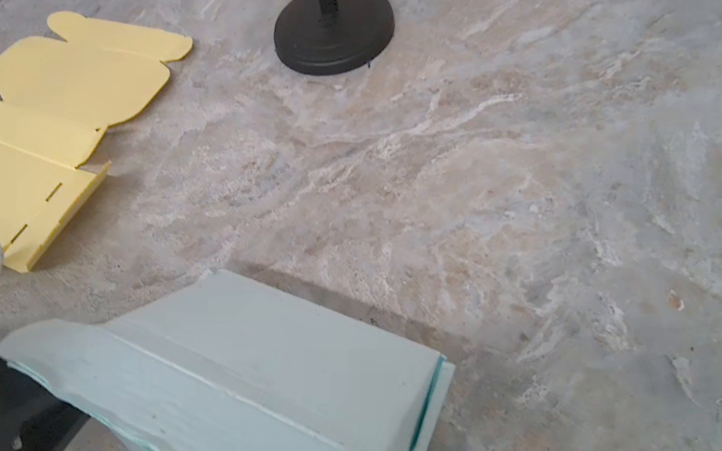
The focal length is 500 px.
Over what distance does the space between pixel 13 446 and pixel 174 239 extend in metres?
0.200

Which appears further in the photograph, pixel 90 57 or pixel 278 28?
pixel 90 57

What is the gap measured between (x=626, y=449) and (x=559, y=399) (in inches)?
1.42

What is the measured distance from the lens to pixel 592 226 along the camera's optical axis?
1.147 feet

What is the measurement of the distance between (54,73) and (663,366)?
578 mm

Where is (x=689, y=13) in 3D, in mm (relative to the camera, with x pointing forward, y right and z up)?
(448, 261, 160)

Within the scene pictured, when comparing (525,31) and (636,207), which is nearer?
(636,207)

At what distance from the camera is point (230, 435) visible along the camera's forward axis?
7.16 inches

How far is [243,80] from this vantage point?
0.473 m

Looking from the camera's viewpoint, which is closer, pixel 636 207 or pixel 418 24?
pixel 636 207

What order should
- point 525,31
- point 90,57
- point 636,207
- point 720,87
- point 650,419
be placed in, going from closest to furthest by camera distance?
point 650,419 → point 636,207 → point 720,87 → point 525,31 → point 90,57

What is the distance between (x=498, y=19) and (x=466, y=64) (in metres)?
0.062

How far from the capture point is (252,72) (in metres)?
0.478

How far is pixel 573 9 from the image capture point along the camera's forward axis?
468 mm

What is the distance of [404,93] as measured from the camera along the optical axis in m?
0.437

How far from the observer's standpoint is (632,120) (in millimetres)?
395

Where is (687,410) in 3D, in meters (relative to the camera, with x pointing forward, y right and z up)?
(0.285, 0.168, -0.091)

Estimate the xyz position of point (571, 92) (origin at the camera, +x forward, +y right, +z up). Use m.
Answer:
(0.416, 0.159, 0.095)

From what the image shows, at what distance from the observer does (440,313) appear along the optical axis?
0.326 m

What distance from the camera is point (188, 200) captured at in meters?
0.400

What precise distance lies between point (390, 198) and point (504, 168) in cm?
8.5

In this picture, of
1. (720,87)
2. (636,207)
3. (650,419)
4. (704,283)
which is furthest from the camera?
(720,87)

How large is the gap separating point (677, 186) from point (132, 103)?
44.4cm
